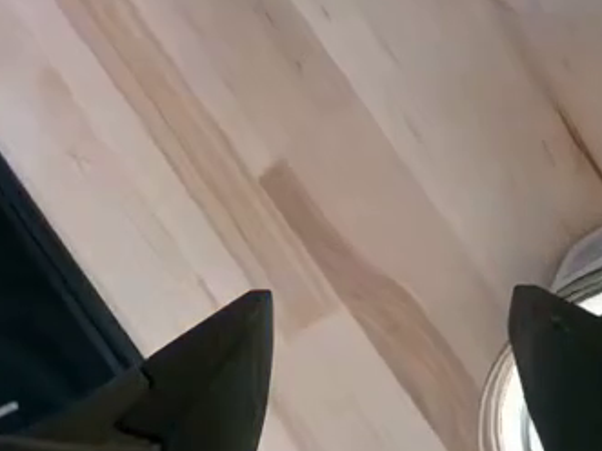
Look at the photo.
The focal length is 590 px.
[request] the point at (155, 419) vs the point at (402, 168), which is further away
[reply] the point at (402, 168)
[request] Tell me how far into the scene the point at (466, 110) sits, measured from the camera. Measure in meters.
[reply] roughly 0.146 m
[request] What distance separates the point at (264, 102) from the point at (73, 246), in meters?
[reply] roughly 0.112 m
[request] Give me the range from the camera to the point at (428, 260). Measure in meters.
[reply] roughly 0.166 m
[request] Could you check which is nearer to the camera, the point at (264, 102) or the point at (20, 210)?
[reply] the point at (264, 102)
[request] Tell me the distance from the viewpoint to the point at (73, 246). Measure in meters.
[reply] roughly 0.242 m
